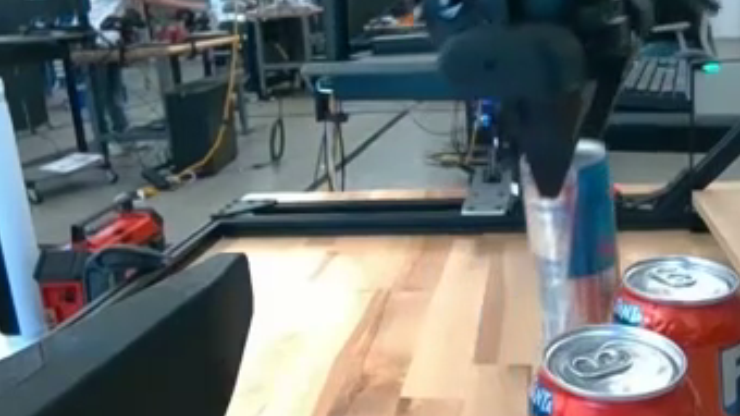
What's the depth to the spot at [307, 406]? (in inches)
19.2 in

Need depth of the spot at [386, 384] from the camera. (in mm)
502 mm

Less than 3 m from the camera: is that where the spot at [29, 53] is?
Nope

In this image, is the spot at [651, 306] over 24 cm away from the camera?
Yep

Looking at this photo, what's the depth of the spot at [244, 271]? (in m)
0.109 m

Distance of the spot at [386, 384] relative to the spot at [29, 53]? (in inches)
166.6 in

